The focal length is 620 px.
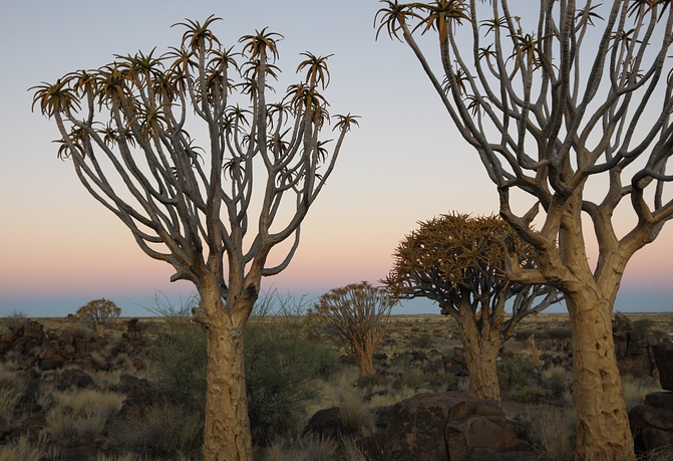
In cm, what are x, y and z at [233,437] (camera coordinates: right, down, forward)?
(-115, 229, 696)

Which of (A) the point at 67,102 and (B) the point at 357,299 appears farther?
(B) the point at 357,299

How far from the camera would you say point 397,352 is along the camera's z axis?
106 ft

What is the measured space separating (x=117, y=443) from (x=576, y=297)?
27.6ft

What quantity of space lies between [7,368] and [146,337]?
1303 centimetres

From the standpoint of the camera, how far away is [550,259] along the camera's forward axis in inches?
260

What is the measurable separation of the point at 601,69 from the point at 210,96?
13.7 feet

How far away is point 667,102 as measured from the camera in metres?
6.49

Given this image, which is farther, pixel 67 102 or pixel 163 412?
pixel 163 412

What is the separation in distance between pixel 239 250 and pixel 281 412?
5.59 meters

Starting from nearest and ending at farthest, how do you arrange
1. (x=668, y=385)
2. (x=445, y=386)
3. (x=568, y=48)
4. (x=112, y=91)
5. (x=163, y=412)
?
(x=568, y=48) → (x=112, y=91) → (x=668, y=385) → (x=163, y=412) → (x=445, y=386)

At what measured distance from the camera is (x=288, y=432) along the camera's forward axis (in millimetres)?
11443

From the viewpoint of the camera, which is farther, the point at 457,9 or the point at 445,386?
the point at 445,386

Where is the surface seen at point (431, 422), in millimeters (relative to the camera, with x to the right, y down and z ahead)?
(1185, 2382, 7788)

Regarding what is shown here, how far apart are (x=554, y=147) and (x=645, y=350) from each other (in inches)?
785

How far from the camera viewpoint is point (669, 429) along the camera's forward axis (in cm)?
753

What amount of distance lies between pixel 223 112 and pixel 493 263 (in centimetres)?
780

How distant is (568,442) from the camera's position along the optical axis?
765cm

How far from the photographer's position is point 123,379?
59.8ft

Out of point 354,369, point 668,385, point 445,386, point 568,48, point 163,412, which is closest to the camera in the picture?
point 568,48

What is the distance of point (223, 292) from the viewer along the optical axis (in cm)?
718

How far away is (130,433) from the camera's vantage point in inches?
433

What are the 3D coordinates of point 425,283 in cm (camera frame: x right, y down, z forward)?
(204, 121, 1426)
